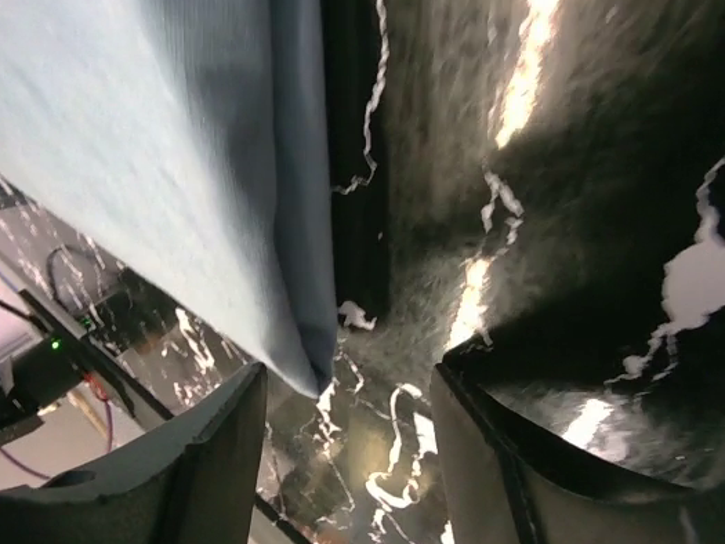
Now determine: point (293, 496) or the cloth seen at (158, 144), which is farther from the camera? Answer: point (293, 496)
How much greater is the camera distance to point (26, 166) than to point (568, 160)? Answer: 122 mm
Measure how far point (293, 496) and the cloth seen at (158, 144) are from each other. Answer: 280 mm
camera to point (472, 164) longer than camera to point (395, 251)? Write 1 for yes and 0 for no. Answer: 0
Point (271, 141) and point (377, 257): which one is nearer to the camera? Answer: point (271, 141)
